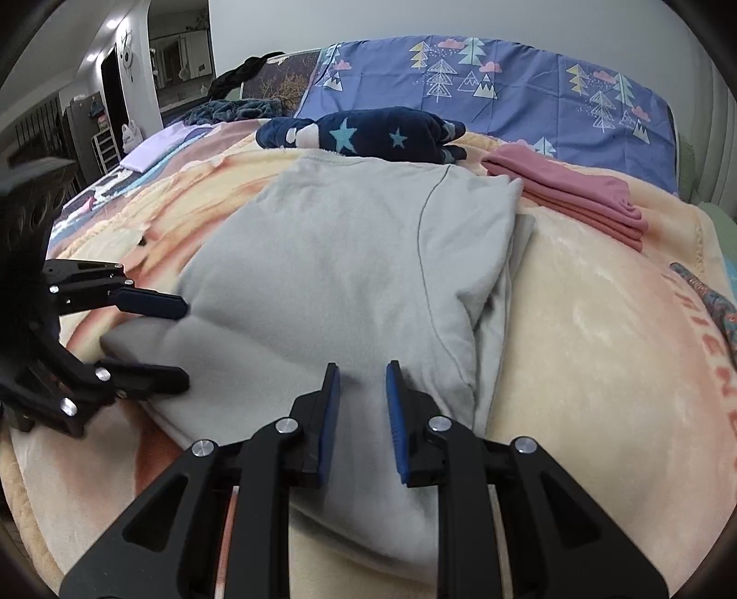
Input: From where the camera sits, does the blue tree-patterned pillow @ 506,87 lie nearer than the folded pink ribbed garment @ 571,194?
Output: No.
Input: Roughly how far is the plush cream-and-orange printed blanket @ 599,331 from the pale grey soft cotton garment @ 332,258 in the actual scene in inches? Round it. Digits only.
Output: 6
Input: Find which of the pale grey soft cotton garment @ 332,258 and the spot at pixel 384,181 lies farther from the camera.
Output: spot at pixel 384,181
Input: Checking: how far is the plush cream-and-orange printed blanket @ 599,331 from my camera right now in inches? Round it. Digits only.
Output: 4
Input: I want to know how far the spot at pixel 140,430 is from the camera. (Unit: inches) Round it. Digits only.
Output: 4
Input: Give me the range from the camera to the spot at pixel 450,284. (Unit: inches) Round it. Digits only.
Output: 5
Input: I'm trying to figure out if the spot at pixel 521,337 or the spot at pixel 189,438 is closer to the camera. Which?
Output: spot at pixel 189,438
